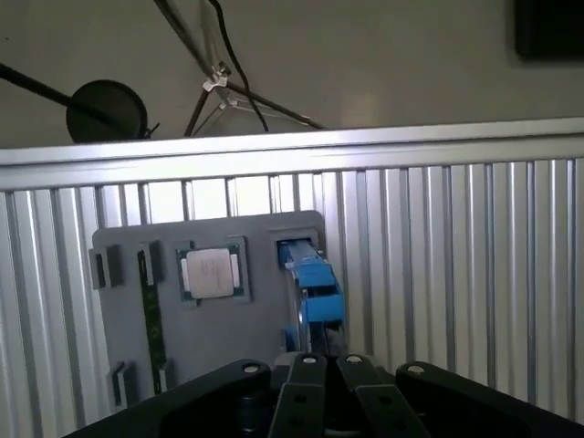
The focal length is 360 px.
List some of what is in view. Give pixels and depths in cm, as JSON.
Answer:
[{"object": "green memory strip", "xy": [148, 315], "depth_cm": 31.5}, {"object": "square silver chip", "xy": [212, 274], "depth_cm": 31.4}]

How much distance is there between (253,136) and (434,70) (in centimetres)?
102.6

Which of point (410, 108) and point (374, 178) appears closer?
point (374, 178)

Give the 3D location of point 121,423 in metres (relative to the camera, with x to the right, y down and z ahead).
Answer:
(-0.038, 0.044, 0.079)

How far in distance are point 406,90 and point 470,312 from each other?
0.96 meters

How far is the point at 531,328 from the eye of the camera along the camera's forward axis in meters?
0.35

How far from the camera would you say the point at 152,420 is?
8.0 centimetres

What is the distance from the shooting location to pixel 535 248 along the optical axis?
0.35m

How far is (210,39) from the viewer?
43.47 inches

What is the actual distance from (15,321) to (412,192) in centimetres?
38.6

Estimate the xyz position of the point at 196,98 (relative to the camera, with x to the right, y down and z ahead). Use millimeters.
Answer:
(-291, -387, 1105)

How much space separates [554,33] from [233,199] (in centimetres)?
128.2

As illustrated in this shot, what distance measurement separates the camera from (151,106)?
1.10 meters

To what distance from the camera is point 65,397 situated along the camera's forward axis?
1.068 feet

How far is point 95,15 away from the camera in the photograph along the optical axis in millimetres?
1086

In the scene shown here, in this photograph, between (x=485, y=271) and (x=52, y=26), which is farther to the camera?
(x=52, y=26)

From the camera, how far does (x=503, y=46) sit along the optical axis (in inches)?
45.12
